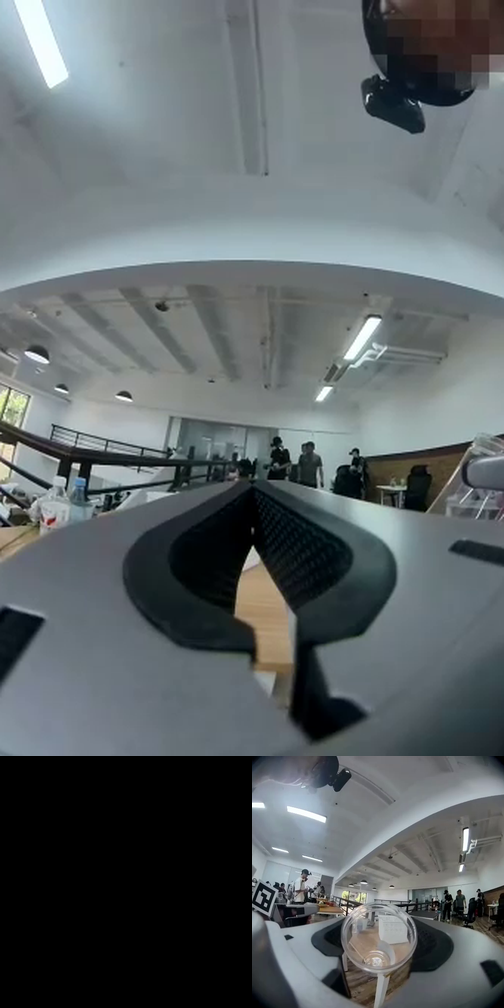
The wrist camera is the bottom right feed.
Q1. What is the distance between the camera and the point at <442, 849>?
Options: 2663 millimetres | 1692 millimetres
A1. 2663 millimetres

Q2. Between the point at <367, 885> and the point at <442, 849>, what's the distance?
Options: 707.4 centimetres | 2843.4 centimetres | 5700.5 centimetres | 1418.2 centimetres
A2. 707.4 centimetres

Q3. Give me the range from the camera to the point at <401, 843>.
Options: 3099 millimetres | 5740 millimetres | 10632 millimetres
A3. 3099 millimetres

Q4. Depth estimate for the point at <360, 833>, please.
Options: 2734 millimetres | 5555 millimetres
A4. 2734 millimetres

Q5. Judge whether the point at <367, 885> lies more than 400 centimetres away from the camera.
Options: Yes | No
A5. Yes

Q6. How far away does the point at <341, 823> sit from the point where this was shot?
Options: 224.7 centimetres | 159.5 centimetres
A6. 224.7 centimetres

